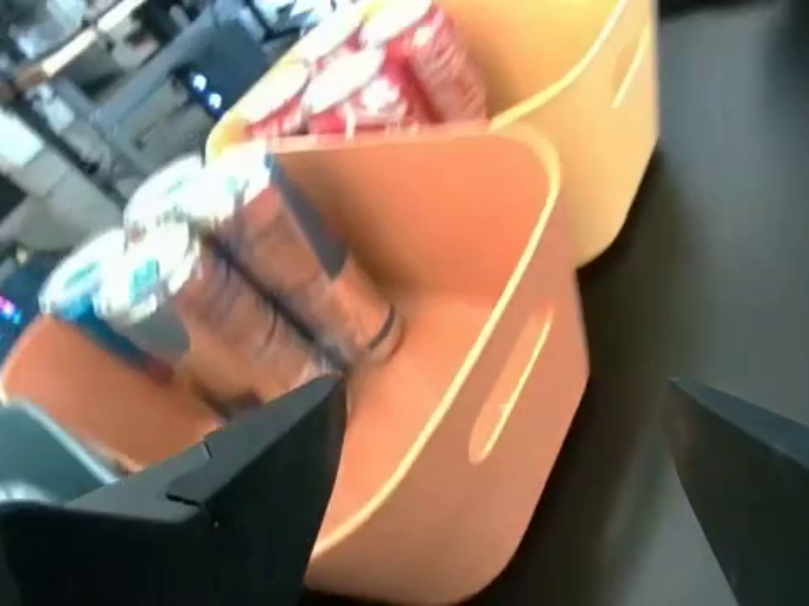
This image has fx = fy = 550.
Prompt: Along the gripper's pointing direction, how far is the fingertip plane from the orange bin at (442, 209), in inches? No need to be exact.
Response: roughly 7 inches

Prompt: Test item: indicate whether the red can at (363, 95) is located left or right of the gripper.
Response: left

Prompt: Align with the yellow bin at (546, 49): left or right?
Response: right

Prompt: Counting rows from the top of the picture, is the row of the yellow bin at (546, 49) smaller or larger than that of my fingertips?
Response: smaller

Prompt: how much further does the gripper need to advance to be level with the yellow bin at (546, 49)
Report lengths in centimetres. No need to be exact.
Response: roughly 33 centimetres

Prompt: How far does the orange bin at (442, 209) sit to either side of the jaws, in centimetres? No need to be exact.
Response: left 2 centimetres

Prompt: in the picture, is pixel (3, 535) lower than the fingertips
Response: yes

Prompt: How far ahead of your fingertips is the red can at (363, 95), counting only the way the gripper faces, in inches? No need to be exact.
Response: roughly 9 inches

